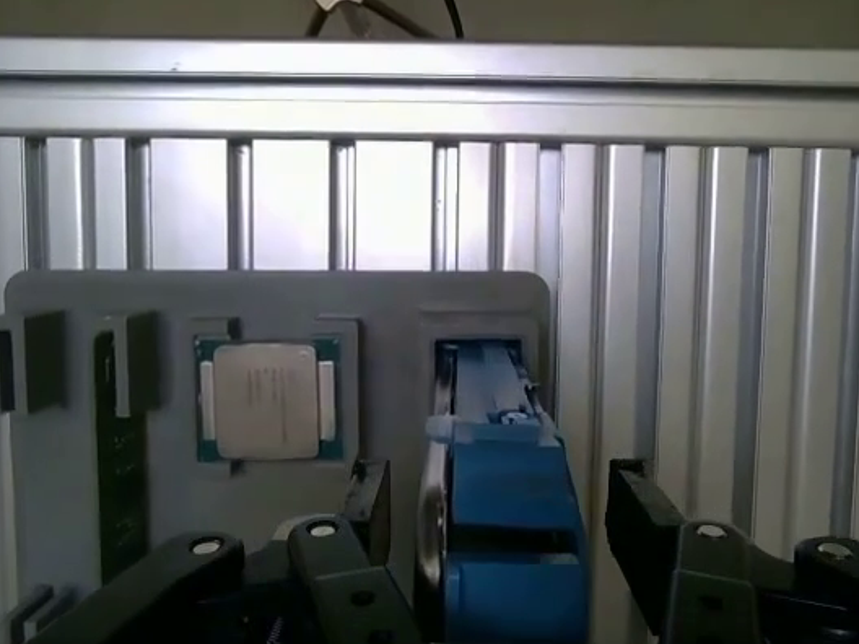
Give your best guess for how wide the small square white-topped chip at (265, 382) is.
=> 3.7 cm
